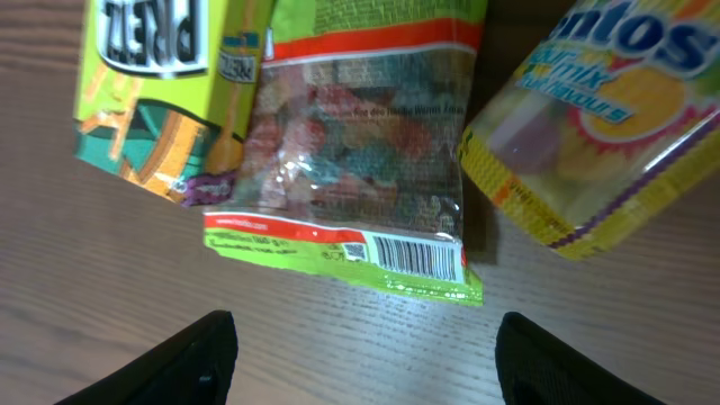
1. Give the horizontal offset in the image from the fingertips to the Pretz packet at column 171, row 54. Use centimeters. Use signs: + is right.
-7.1
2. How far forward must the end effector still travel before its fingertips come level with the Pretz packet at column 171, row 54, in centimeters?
7.6
